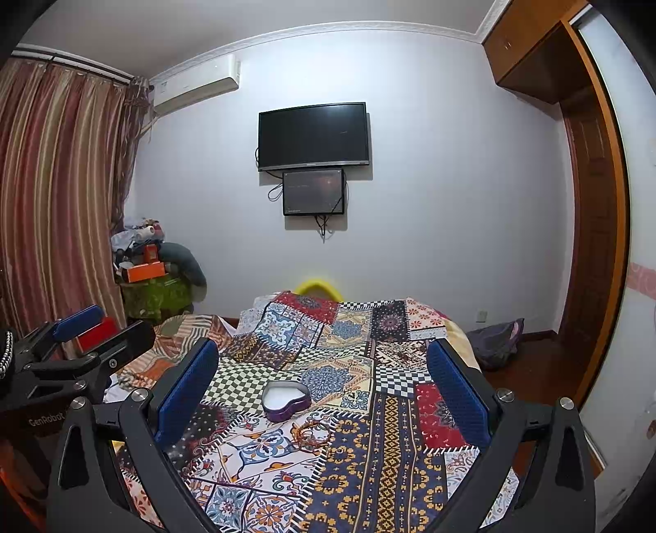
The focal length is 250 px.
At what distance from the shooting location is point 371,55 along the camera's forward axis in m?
1.308

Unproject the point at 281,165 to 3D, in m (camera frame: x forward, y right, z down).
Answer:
(1.532, -0.244, -0.683)

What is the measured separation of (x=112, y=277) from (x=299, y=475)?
6.493 ft

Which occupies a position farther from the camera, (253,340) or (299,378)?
(253,340)

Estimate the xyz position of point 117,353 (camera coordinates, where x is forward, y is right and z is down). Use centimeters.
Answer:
(10.1, -11.2, 4.6)

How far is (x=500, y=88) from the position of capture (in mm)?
1168

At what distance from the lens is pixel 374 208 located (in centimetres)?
156.3

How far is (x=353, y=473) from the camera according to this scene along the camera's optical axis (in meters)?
0.245

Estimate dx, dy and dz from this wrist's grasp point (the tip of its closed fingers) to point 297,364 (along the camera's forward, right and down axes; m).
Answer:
(0.556, -0.064, 0.228)

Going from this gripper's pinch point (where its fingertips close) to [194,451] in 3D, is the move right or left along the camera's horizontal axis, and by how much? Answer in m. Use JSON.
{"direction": "left", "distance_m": 0.218}

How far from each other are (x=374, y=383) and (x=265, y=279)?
140.6 centimetres

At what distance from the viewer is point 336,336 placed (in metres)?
0.868

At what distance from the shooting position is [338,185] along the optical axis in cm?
150.7

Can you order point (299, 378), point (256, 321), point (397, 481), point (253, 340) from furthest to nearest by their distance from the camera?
point (256, 321), point (253, 340), point (299, 378), point (397, 481)

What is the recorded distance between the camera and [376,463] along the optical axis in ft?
0.868

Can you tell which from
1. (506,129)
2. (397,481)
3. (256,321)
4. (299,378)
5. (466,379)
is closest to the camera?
(466,379)

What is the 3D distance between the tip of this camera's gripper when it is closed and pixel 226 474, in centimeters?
30.3

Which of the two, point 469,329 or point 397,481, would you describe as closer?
point 397,481

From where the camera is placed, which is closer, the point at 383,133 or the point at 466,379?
the point at 466,379

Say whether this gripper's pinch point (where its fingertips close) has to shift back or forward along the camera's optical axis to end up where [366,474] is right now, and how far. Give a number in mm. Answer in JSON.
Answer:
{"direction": "forward", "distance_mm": 114}

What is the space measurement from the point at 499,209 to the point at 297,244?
1.447 m

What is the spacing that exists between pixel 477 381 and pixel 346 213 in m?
1.580

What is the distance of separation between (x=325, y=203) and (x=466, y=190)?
95.5cm

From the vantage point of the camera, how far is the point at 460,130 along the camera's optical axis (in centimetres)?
133.5

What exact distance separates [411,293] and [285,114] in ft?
4.850

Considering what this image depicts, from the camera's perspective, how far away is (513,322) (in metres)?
1.328

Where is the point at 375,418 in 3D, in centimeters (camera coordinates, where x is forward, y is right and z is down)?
(39.5, 10.1, 26.6)
